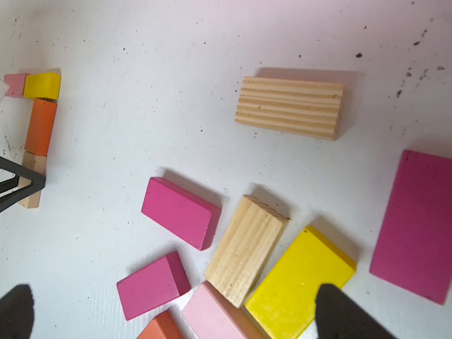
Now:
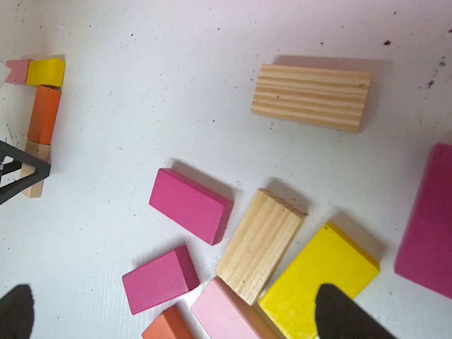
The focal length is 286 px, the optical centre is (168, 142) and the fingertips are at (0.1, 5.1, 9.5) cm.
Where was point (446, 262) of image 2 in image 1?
[415, 261]
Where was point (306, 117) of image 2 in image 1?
[286, 126]
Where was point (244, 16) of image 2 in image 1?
[228, 31]
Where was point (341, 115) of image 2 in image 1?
[318, 124]
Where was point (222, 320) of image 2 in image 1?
[211, 323]
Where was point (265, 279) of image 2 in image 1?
[251, 282]
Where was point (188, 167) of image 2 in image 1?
[178, 176]
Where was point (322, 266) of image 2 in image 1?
[303, 267]
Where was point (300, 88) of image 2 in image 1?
[280, 98]
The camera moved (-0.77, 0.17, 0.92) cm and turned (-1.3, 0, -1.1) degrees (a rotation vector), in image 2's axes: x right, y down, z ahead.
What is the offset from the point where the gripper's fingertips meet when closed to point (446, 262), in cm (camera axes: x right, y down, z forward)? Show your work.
In image 1: (415, 261)
Lens distortion: small
Corrected for the turn = (415, 261) rotated by (1.3, 0, 1.1) degrees = (410, 258)
Disparity in x = 410 - 446 = -36 px
Pixels from centre = 410 - 168 = 242 px
Depth = (focal length * move right - pixels from centre * move ahead) / disparity = (286 * (-0.77) - 242 * 0.92) / (-36) = (-220.22 - 222.64) / (-36) = -442.86 / (-36) = 12.3 cm
Right of the camera: about 12.0 cm
Down from the camera: about 4.9 cm
Offset = (right, down, depth) - fingertips = (12.0, 4.9, 12.3) - (0.1, 5.1, 9.5) = (11.9, -0.2, 2.8) cm
Between the fingers? no
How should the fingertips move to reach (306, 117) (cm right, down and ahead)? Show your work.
In image 1: (286, 126)
Lens distortion: small
Corrected for the turn = (286, 126) rotated by (1.3, 0, 1.1) degrees = (287, 122)
Disparity in x = 287 - 306 = -19 px
Pixels from centre = 287 - 168 = 119 px
Depth = (focal length * move right - pixels from centre * move ahead) / disparity = (286 * (-0.77) - 119 * 0.92) / (-19) = (-220.22 - 109.48) / (-19) = -329.7 / (-19) = 17.4 cm
Right of the camera = (x - centre x) * depth / focal length = (306 - 168) * 17.4 / 286 = 8.4 cm
Down from the camera = (y - centre y) * depth / focal length = (117 - 142) * 17.4 / 286 = -1.5 cm
Offset = (right, down, depth) - fingertips = (8.4, -1.5, 17.4) - (0.1, 5.1, 9.5) = (8.3, -6.6, 7.9) cm
Between the fingers? no
